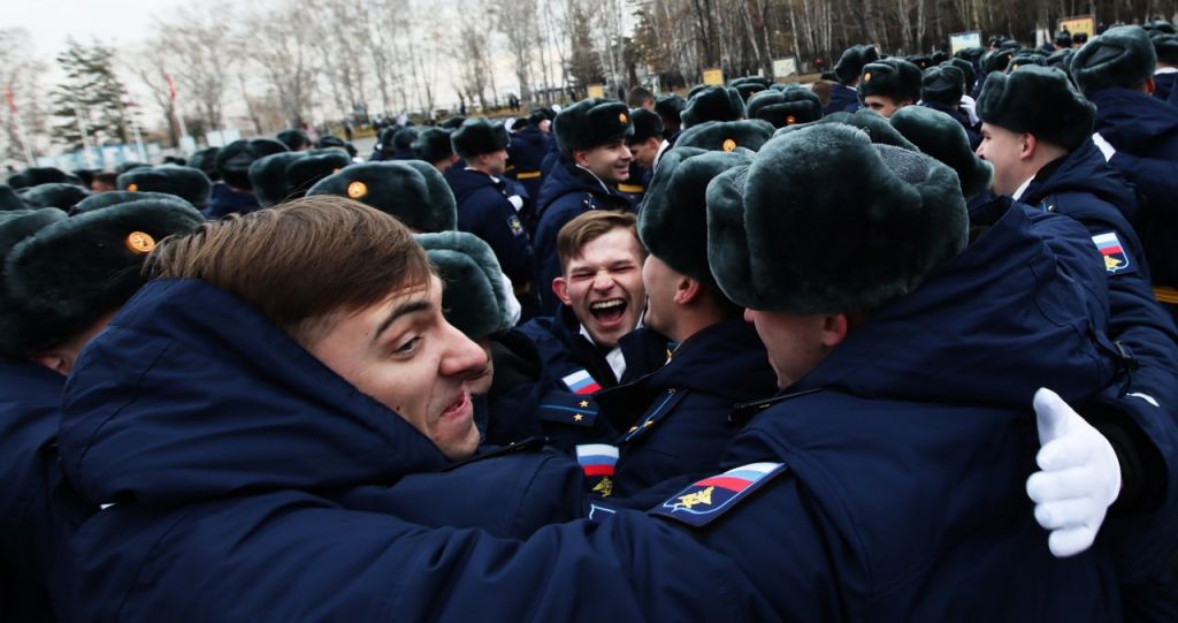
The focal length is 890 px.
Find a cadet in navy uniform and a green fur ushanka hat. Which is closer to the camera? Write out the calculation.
Cadet in navy uniform: pixel (696, 333), depth ≈ 134.6 cm
Green fur ushanka hat: pixel (832, 223), depth ≈ 90.0 cm
Comparison: 90.0 < 134.6
Answer: green fur ushanka hat
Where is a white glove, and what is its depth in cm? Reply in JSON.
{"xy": [1071, 476], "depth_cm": 88.7}
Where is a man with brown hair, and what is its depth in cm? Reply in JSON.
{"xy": [590, 328], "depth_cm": 189.0}
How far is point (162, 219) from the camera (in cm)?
141.5
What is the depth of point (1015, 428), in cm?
94.6
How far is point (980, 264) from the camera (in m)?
0.92
